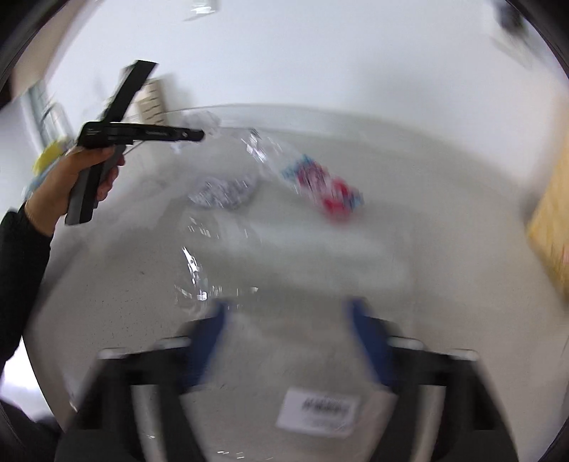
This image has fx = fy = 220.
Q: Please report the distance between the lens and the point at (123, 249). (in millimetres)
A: 186 mm
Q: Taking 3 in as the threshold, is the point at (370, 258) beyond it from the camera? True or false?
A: true
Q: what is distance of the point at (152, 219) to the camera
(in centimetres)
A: 21.7 cm
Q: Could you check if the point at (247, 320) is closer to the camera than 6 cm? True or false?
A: false
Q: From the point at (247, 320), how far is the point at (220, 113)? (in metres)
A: 0.445 m
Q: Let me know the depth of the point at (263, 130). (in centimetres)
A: 39.0 cm
